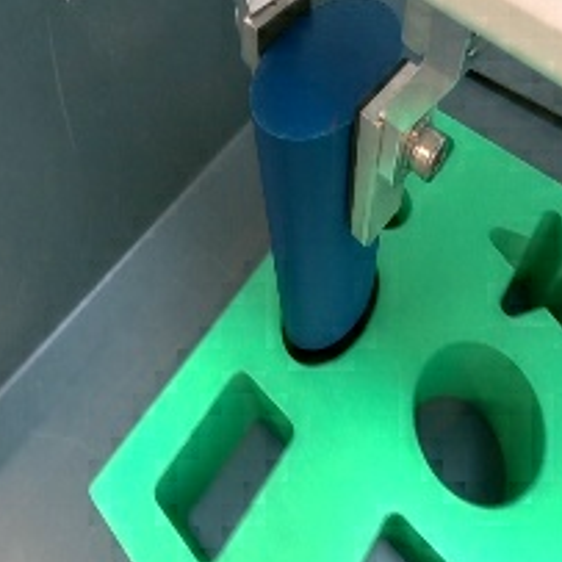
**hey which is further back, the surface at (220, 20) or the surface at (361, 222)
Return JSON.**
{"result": "surface at (220, 20)"}

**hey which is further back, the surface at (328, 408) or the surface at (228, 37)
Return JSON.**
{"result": "surface at (228, 37)"}

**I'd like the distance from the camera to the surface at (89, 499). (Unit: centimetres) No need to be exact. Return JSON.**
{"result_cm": 23}

